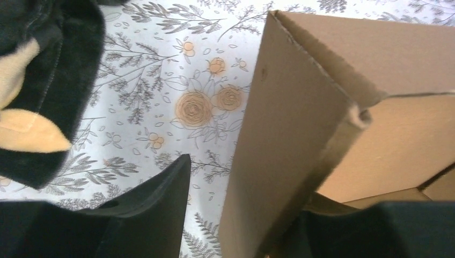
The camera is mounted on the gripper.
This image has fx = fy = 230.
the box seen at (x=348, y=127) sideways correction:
Right by 28 mm
